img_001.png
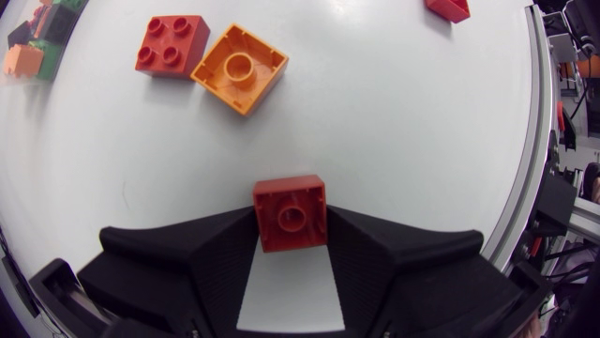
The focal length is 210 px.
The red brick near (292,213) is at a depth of 99mm.
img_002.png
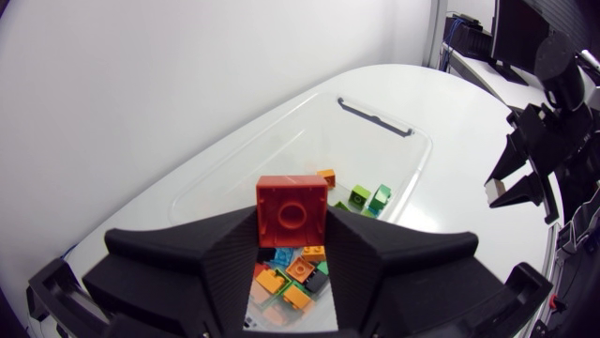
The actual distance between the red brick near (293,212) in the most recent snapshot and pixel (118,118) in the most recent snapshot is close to 444mm.
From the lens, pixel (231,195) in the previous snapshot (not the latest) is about 112mm away.
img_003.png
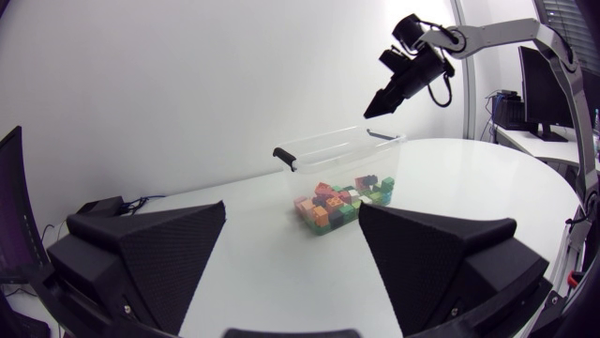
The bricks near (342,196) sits 423mm from the camera.
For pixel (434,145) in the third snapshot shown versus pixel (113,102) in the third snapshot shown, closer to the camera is pixel (113,102) in the third snapshot shown.
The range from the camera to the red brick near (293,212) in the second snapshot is 98mm.
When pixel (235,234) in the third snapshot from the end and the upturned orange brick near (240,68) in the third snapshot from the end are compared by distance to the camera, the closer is pixel (235,234) in the third snapshot from the end.
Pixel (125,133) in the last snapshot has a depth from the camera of 643mm.
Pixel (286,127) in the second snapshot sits 287mm from the camera.
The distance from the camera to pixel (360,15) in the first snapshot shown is 106mm.
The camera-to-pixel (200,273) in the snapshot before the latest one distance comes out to 40mm.
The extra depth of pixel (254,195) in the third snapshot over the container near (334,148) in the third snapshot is 93mm.
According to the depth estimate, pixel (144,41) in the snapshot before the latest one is 296mm from the camera.
